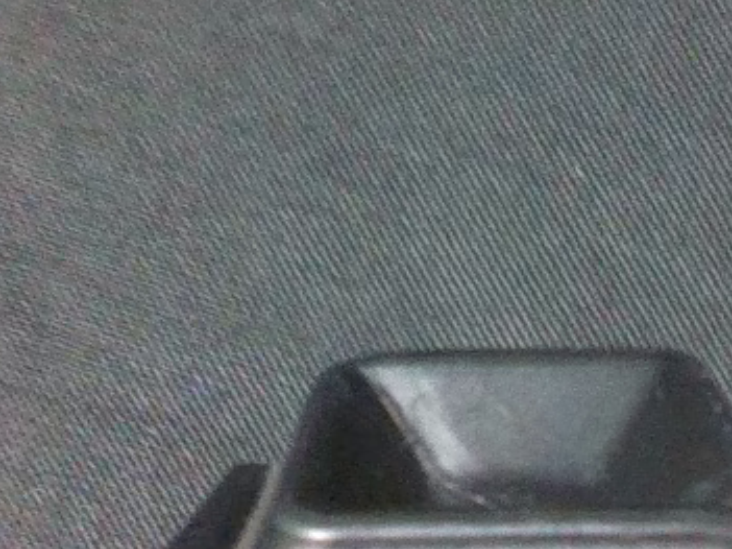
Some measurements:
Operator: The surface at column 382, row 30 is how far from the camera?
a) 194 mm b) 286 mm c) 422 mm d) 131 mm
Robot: b
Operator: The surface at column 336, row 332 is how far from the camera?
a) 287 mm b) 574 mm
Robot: a
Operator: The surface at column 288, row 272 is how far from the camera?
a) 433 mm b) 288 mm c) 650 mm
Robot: b
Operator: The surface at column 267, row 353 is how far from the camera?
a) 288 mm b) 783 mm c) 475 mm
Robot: a
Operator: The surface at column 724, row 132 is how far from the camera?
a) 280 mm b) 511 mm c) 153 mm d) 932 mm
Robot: a
